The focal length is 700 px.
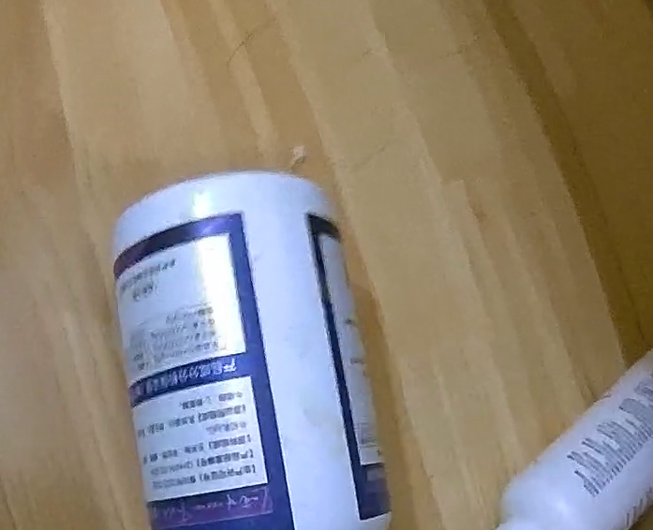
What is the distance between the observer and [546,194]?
25.8 cm

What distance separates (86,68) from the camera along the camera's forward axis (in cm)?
22.5

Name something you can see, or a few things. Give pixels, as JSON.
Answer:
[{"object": "white pill bottle", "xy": [249, 385]}, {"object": "small white nozzle bottle", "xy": [598, 479]}]

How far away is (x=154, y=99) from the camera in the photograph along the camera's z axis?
22.8 centimetres

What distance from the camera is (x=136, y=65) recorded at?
0.757ft

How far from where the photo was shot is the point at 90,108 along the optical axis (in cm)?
22.0

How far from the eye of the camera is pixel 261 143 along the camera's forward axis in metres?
0.234
